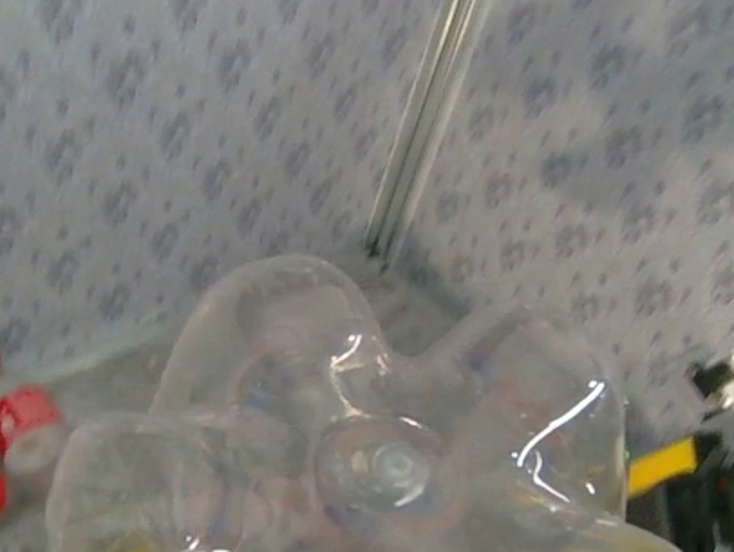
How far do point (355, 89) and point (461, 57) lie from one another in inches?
5.82

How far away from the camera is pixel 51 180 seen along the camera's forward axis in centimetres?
61.9

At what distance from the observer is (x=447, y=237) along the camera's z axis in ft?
3.30

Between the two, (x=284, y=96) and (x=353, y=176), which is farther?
(x=353, y=176)

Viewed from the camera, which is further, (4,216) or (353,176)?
(353,176)

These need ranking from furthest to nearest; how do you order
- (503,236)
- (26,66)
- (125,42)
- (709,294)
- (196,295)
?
1. (503,236)
2. (196,295)
3. (709,294)
4. (125,42)
5. (26,66)

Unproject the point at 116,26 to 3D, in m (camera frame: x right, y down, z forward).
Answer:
(-0.205, -0.204, 0.580)

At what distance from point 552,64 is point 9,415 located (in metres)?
0.67

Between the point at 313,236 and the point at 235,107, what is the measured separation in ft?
0.89

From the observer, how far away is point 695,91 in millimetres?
731

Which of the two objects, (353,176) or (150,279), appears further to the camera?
(353,176)

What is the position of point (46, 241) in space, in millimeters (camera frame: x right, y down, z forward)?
(-302, -33, 654)

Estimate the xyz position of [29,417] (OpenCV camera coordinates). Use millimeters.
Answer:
(-293, 122, 594)

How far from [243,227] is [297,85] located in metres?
0.18

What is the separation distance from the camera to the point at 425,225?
1.02 metres

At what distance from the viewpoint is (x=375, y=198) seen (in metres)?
1.02

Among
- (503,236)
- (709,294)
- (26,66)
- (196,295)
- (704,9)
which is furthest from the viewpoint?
(503,236)

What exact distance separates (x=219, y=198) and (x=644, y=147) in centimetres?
46.4

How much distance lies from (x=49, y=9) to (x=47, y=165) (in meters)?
0.14

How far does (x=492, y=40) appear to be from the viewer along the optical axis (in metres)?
0.87

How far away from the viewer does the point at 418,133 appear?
37.69 inches

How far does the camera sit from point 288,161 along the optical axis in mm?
835

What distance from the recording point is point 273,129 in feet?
2.58
